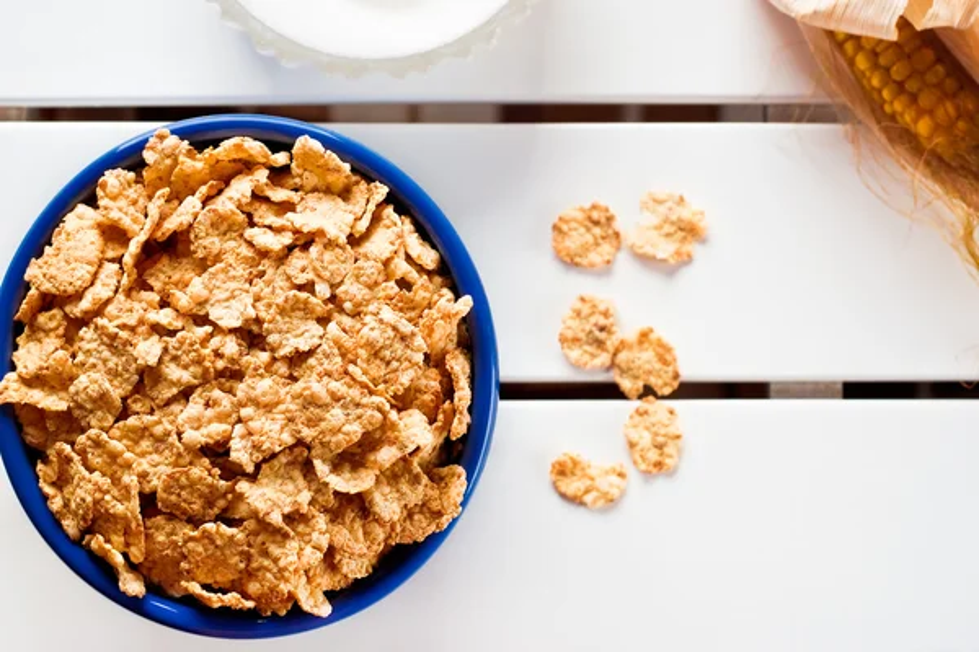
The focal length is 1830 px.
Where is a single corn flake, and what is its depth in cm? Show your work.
Location: (460, 392)
Edges: (459, 349), (460, 436)
Apparent size = √((460 − 459)² + (436 − 349)²) = 87 px
True size ≈ 2.5 cm
Depth = focal length × true size / apparent size = 1830 × 2.5 / 87 = 52.6 cm
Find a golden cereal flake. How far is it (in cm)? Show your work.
Location: (142, 238)
Edges: (119, 289), (165, 188)
Apparent size = √((165 − 119)² + (289 − 188)²) = 111 px
True size ≈ 3.1 cm
Depth = focal length × true size / apparent size = 1830 × 3.1 / 111 = 51.1 cm
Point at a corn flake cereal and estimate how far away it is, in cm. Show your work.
Location: (668, 229)
Edges: (633, 251), (695, 209)
Apparent size = √((695 − 633)² + (251 − 209)²) = 75 px
True size ≈ 2.4 cm
Depth = focal length × true size / apparent size = 1830 × 2.4 / 75 = 58.6 cm
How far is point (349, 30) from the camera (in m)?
0.562
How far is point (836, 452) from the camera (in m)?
0.594
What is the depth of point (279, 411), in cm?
50.9
